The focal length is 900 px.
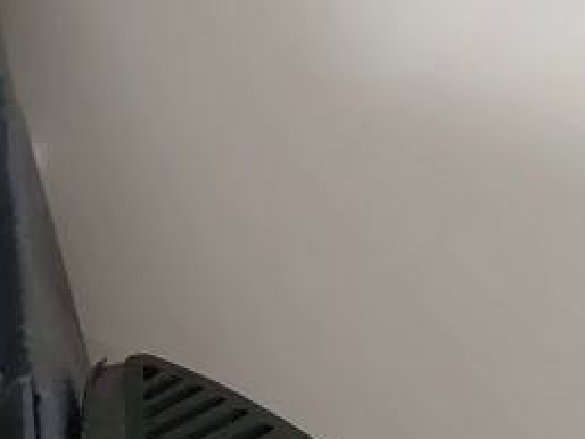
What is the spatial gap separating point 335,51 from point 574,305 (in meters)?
0.073

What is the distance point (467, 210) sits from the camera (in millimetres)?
157

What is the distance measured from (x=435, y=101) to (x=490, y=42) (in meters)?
0.013

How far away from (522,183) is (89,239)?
0.098 m

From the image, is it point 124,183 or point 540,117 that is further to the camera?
point 124,183

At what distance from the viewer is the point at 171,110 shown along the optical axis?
20.6 cm

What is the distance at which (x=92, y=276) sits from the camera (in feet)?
0.656

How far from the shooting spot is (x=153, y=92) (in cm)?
21.2

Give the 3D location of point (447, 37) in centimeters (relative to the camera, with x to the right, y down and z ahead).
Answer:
(2.7, -3.2, 17.3)

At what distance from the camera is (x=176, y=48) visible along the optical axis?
213mm

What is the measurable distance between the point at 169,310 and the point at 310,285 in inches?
1.30

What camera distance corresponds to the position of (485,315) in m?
0.148

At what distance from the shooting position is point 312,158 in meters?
0.179

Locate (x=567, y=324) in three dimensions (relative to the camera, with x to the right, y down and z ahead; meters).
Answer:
(0.041, 0.016, 0.141)

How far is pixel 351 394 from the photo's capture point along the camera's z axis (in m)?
0.155

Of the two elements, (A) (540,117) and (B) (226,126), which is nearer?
(A) (540,117)

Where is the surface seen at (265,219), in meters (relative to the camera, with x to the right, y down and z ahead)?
(-0.006, 0.000, 0.179)

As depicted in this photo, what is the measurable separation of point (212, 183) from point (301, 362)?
0.048m

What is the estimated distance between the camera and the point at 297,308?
0.167 metres
